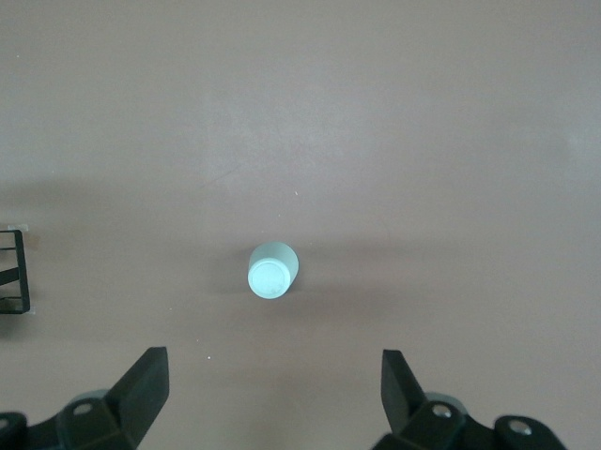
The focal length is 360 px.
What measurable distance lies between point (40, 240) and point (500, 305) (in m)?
0.728

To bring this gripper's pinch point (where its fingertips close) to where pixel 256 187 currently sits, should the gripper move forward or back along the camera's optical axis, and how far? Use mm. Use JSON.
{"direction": "forward", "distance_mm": 386}

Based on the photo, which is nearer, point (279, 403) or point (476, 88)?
point (476, 88)

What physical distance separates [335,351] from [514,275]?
30.6 centimetres

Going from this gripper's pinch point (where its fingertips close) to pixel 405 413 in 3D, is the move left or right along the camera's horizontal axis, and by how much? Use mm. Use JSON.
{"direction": "right", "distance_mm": 44}

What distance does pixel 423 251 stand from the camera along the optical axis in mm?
562

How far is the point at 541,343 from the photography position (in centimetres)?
58.0

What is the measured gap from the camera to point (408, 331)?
57.8 cm

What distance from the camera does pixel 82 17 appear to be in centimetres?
51.9

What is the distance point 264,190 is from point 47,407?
1.665ft

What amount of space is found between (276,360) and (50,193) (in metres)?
0.437

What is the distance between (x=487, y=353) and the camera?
1.912ft

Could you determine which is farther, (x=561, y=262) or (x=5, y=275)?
(x=561, y=262)

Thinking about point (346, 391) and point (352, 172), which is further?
point (346, 391)

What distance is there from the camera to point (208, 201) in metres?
0.552

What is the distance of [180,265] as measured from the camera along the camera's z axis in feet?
1.853

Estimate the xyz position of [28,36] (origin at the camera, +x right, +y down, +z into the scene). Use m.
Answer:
(-0.397, -0.276, 0.522)

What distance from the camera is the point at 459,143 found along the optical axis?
541mm

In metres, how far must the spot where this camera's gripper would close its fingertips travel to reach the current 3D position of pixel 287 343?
0.437

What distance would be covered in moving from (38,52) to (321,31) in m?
0.414

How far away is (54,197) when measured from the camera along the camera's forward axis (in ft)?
1.808

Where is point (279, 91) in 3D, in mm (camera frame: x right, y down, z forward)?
(-34, -198, 532)

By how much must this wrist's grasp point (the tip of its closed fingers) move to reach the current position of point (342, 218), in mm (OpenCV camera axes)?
(71, -71, 392)

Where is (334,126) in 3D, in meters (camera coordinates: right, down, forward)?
(0.047, -0.149, 0.538)

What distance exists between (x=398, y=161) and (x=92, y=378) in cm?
59.9
